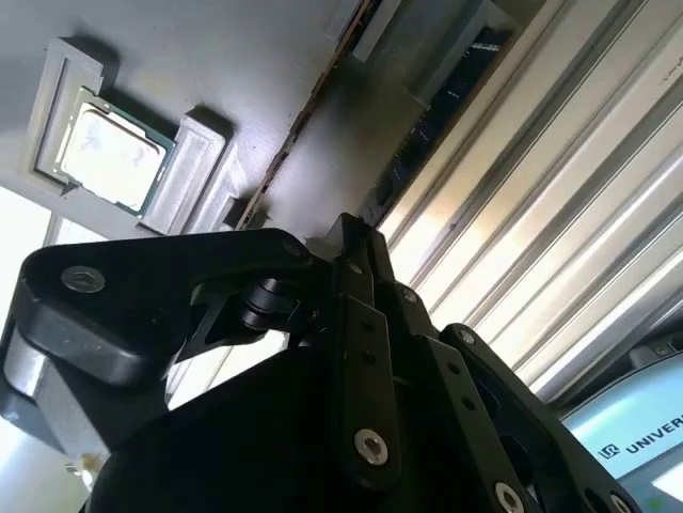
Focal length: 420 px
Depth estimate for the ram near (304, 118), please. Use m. About 0.161 m.
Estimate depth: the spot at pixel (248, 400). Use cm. About 7.2 cm.
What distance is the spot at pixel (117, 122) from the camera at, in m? About 0.154 m.
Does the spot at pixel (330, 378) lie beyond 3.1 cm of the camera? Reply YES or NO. YES.
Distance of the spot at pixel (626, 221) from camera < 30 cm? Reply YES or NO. YES.
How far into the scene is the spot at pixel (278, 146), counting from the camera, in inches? About 6.6 in.
